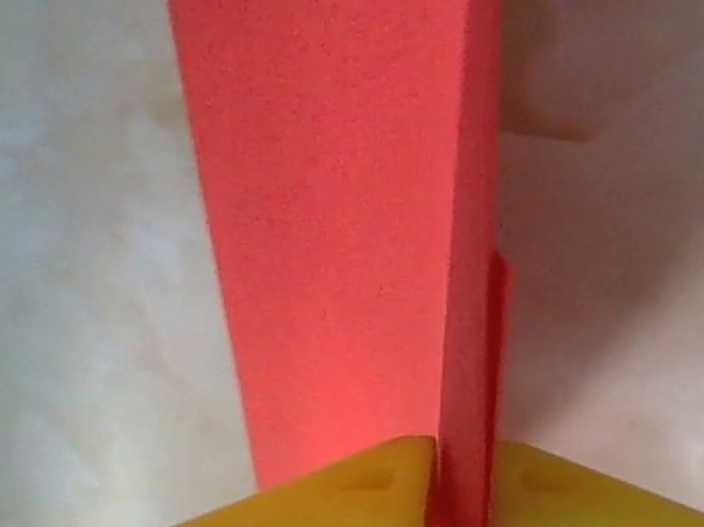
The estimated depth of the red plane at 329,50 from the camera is 5.1 inches.
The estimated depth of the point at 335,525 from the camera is 3.0 inches.
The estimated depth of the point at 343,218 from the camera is 5.5 inches.
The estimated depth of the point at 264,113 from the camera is 5.5 inches.
